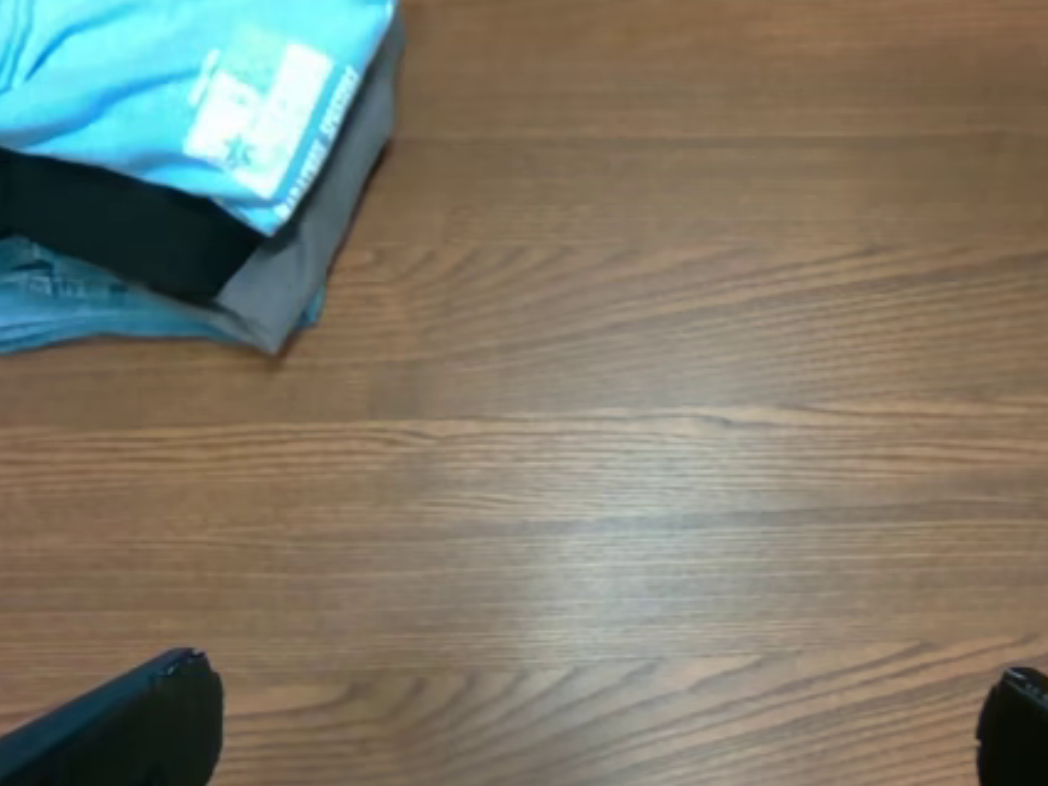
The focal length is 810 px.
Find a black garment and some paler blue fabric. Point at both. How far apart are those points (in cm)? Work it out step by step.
Black garment: at (63, 201), depth ≈ 43.0 cm
Paler blue fabric: at (23, 307), depth ≈ 49.2 cm
Offset across the image ≈ 8.3 cm
Depth offset = 49.2 − 43.0 = 6.2 cm
Straight-line distance = √(offset across the image² + depth offset²) = √(8.3² + 6.2²) = 10.4 cm
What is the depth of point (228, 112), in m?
0.427
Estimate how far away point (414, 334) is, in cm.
53.8
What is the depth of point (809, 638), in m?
0.511
